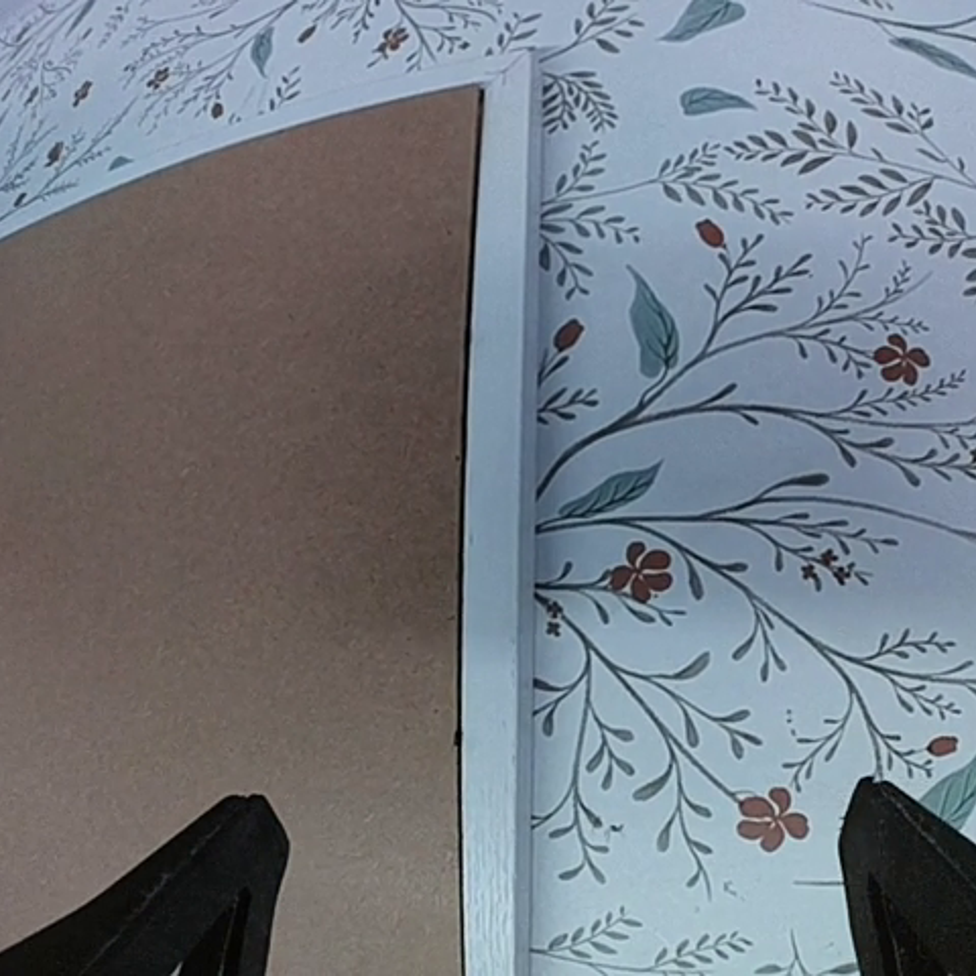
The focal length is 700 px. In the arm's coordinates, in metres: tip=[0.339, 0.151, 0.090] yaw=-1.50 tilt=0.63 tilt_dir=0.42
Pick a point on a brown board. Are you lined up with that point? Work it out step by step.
Brown board: pixel (200, 442)
Spot straight below the gripper: (636, 726)
Error right in the image ≈ -0.141 m
Error up in the image ≈ 0.086 m
Image right, in the arm's axes = (cos(yaw), sin(yaw)) = (cos(-1.50), sin(-1.50)) = (0.071, -0.997)
Image up, in the arm's axes = (-sin(yaw), cos(yaw)) = (0.997, 0.071)
Move = error right × image right + error up × image up = -0.141 × (0.071, -0.997) + 0.086 × (0.997, 0.071) = (0.076, 0.147) m
New position = tip + move = (0.339, 0.151) + (0.076, 0.147) = (0.415, 0.298) m
Length of the move = √(0.076² + 0.147²) = 0.165 m
Lined up (within 0.02 m)? 0.165 ≥ 0.02, so no
